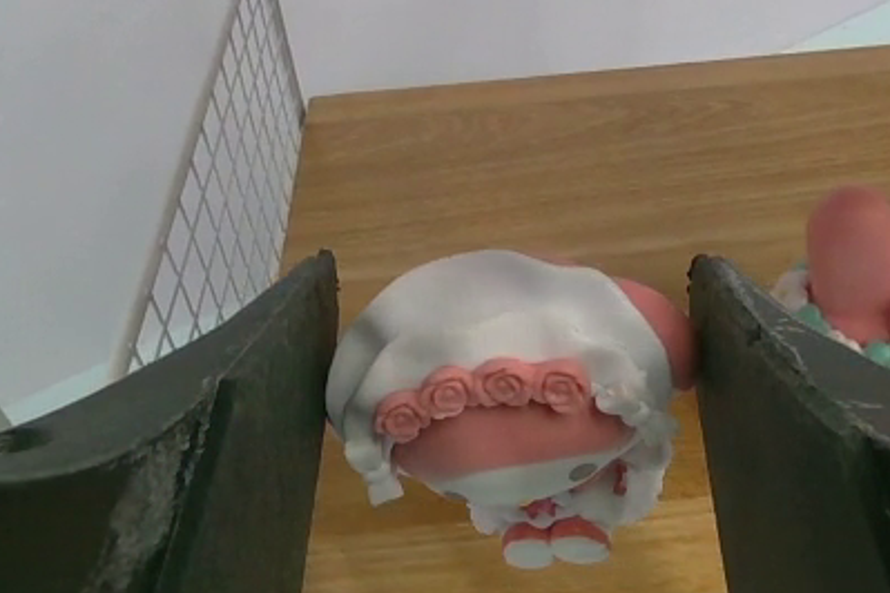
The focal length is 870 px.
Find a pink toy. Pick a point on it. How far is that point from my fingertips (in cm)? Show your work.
Where the fingertips would meet: pixel (516, 279), depth ≈ 14.9 cm
Pink toy: pixel (511, 380), depth ≈ 11.4 cm
Forward = object depth - fingertip depth = 11.4 - 14.9 = -3.5 cm
Right of the fingertips ≈ 0.0 cm
Down from the fingertips ≈ 0.9 cm
Distance = √(forward² + right² + down²) = √((-3.5)² + 0.0² + 0.9²) = 3.6 cm
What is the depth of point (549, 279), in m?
0.125
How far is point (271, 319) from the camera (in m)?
0.112
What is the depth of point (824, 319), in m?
0.168
